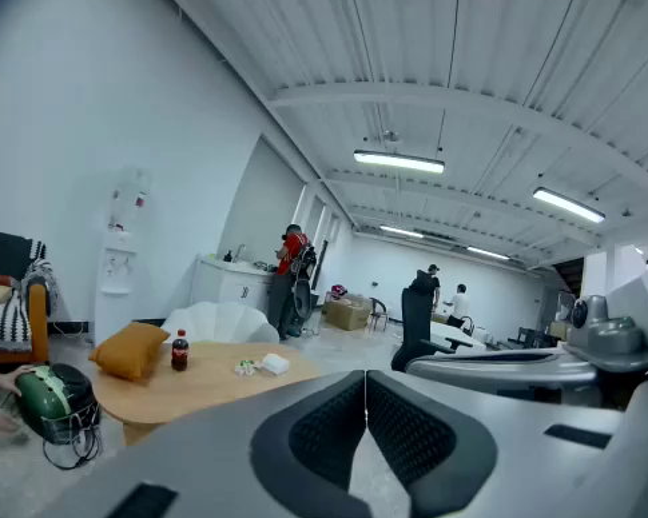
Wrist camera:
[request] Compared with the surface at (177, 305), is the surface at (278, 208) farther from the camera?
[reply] Yes.
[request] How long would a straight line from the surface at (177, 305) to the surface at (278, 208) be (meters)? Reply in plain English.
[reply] About 2.00 meters, straight-line.
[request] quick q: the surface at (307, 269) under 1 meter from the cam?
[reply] No.
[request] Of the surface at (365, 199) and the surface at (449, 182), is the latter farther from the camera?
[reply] No.
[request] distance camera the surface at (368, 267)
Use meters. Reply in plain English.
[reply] Somewhere near 4.75 meters.
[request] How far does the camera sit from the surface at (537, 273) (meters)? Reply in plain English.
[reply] It's about 3.18 meters away.
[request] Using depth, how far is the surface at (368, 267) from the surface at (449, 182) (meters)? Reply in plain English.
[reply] I'd say 2.66 meters.
